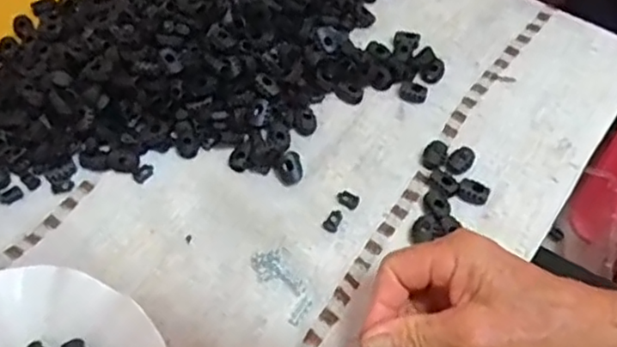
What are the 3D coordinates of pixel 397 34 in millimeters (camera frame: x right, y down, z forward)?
(76, -119, 532)

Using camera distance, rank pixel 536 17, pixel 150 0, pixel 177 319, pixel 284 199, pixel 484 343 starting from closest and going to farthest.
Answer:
pixel 484 343 → pixel 177 319 → pixel 284 199 → pixel 150 0 → pixel 536 17

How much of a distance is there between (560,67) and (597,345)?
0.283 metres

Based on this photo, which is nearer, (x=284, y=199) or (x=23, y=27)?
(x=284, y=199)

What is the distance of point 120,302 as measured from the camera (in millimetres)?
377

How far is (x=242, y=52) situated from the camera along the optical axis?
473mm

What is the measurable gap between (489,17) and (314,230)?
0.266 metres

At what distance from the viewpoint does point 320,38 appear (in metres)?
0.504

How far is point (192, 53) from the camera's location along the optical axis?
46.3cm

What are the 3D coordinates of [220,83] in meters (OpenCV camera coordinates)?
(-0.066, -0.068, 0.466)

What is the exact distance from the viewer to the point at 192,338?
0.390m

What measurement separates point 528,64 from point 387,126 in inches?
5.51

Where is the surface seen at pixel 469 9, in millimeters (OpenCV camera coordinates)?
(144, -146, 554)

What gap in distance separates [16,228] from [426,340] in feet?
0.945

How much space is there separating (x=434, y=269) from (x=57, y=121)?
0.292m

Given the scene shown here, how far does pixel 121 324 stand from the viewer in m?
0.371

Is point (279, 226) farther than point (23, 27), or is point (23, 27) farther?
point (23, 27)

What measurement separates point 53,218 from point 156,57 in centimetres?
13.6

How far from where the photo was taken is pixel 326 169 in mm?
456

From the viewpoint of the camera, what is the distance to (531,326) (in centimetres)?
30.4

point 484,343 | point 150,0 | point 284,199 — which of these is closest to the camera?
point 484,343

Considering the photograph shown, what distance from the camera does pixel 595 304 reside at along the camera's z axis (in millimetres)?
307
